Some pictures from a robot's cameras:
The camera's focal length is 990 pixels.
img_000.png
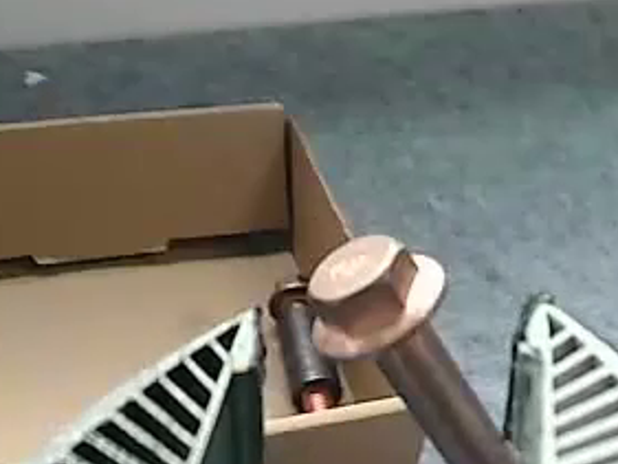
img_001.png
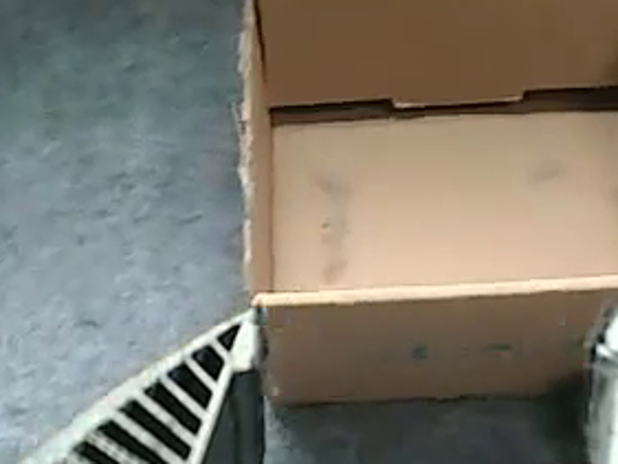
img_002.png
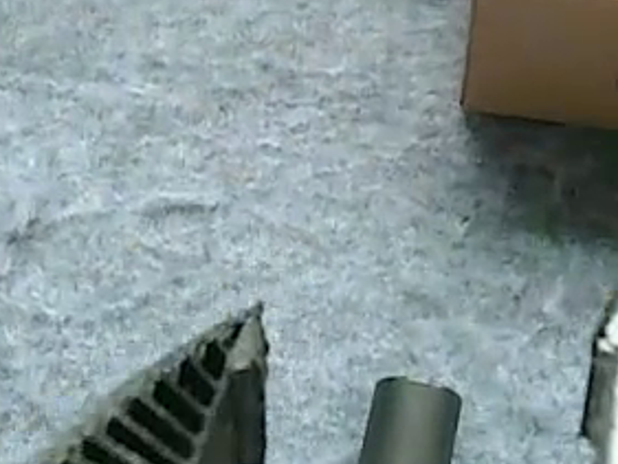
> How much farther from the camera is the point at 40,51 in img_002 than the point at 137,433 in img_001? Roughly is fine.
0.15 meters
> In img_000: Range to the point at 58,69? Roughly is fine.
0.49 meters
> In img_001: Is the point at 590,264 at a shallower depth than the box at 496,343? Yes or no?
No
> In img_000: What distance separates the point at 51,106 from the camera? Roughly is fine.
0.46 meters
